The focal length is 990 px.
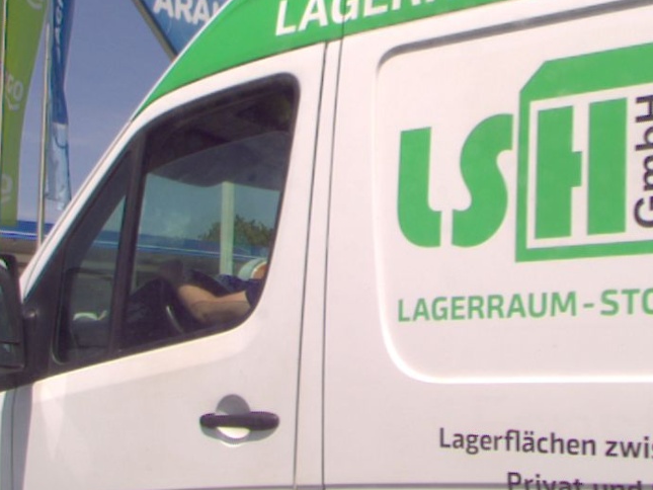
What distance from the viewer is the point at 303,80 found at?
261 centimetres

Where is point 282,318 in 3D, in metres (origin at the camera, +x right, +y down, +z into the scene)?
(-0.12, 0.20, 2.76)

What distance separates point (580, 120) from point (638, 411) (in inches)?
24.4

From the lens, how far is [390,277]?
2.36 m

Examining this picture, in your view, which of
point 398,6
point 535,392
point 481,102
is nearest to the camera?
point 535,392

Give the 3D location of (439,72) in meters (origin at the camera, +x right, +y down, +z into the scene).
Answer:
(0.27, -0.39, 2.37)

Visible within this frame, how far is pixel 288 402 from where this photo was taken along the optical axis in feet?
7.99

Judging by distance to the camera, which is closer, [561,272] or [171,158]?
[561,272]

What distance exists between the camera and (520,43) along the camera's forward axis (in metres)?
2.29

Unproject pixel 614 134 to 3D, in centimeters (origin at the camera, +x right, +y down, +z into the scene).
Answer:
(62, -23, 212)

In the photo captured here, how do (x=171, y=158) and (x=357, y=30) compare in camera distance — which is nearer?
(x=357, y=30)

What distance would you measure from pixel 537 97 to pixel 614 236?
1.19 feet

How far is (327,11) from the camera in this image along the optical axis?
2.61 m

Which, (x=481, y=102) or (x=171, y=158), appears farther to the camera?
(x=171, y=158)

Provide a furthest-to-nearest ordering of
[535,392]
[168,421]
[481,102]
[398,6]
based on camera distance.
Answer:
[168,421] → [398,6] → [481,102] → [535,392]

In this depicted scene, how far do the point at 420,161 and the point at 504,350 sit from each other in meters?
0.49

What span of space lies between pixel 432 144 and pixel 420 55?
0.74 feet

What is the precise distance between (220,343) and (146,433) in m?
0.31

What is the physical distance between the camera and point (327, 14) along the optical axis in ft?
8.54

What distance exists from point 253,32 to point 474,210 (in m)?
0.76

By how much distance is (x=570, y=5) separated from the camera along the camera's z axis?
2.24 metres

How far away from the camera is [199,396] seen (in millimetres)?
2604

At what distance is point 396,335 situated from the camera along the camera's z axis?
91.5 inches
